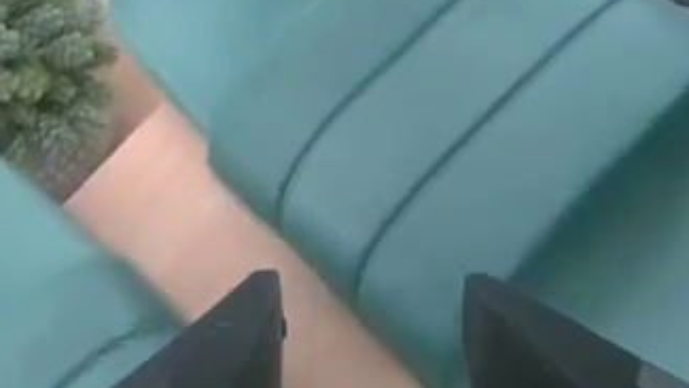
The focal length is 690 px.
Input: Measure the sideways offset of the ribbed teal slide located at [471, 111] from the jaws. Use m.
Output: For the ribbed teal slide located at [471, 111]: 0.022 m to the right.
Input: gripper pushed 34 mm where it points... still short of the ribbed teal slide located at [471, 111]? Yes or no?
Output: Yes
